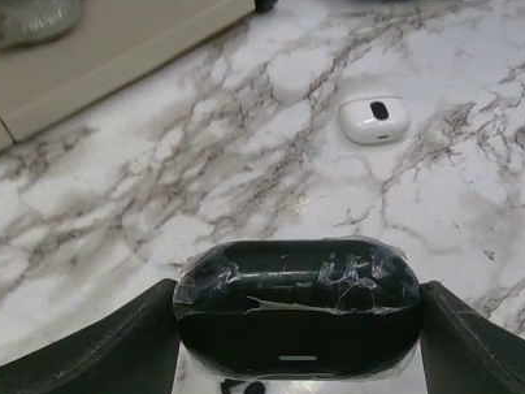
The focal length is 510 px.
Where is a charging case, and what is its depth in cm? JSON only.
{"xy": [294, 310], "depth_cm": 13.0}
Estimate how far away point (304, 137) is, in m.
0.40
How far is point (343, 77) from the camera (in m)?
0.44
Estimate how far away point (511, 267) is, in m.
0.35
